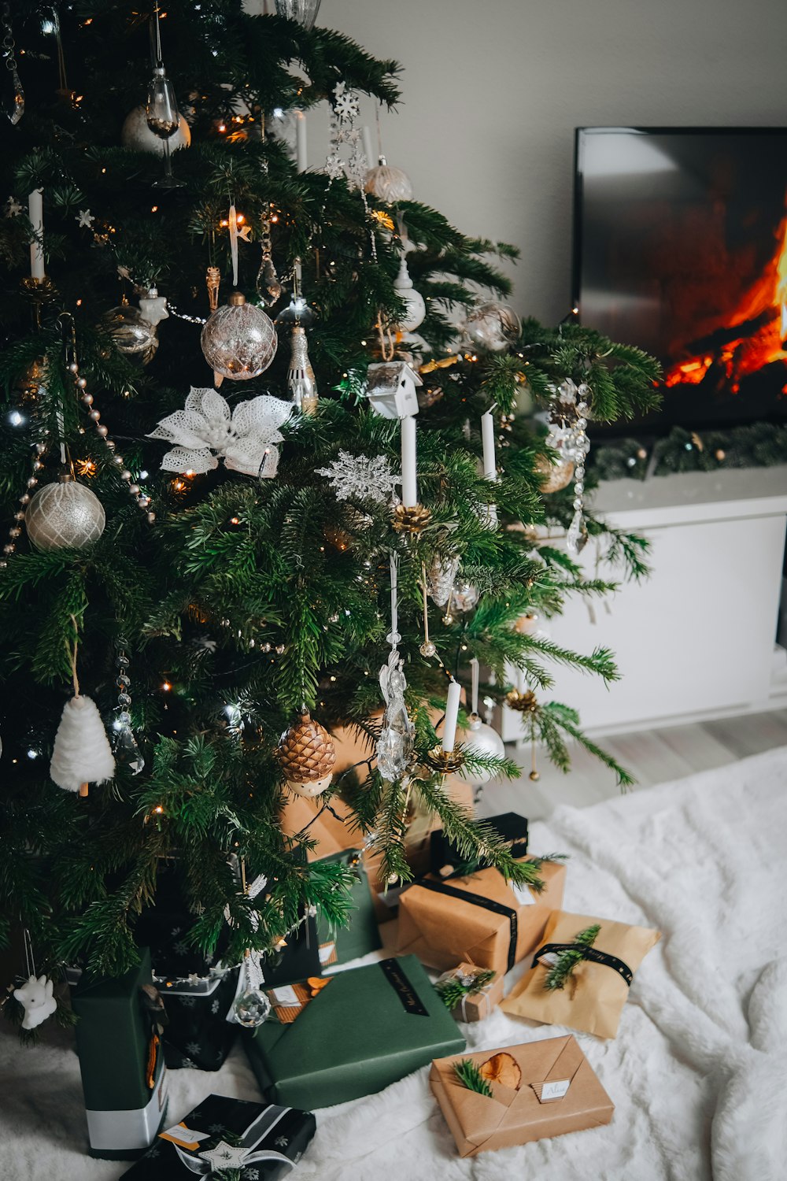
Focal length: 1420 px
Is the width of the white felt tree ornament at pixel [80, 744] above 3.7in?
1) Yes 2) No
2
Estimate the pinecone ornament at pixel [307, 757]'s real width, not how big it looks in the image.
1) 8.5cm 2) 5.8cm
2
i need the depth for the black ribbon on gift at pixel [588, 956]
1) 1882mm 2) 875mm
1
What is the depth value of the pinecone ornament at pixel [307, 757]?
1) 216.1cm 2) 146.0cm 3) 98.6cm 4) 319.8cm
2
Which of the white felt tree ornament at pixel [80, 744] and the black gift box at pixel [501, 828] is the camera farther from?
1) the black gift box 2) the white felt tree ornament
1
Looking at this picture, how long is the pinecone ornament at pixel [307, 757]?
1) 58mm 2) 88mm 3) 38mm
2
